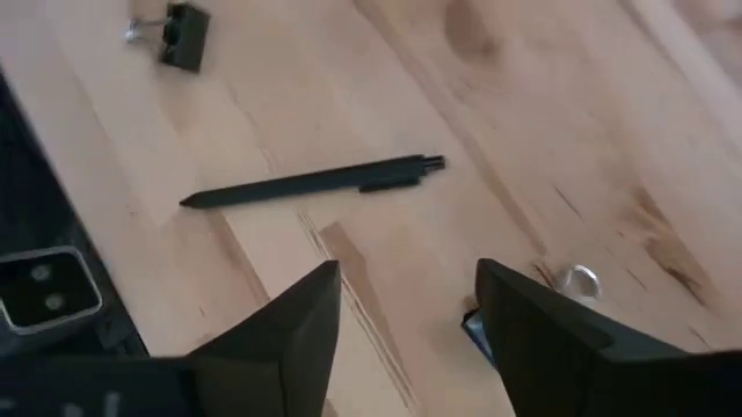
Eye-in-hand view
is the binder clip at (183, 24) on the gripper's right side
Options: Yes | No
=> No
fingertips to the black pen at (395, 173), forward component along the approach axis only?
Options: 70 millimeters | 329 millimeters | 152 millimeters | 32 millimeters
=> 70 millimeters
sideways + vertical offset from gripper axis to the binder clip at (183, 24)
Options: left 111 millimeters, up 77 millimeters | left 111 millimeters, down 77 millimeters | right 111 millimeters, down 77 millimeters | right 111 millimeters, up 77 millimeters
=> left 111 millimeters, up 77 millimeters
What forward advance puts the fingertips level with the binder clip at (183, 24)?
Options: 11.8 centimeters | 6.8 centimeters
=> 11.8 centimeters
